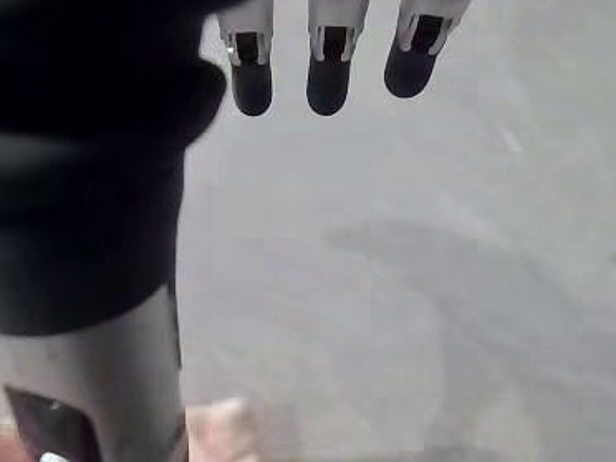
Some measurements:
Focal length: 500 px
Which one is less deep in the scene, the surface at (131, 239) or the surface at (214, 277)?
the surface at (131, 239)
How far into the scene is the surface at (216, 129), counting from the camera?
0.250 m
How far apart, point to point, are the surface at (457, 139) and the surface at (131, 239)?
0.279 m
How far back from the lens is the surface at (388, 283)?
0.268 m
depth check: the surface at (15, 439) beyond the surface at (492, 72)? Answer yes or no.
no
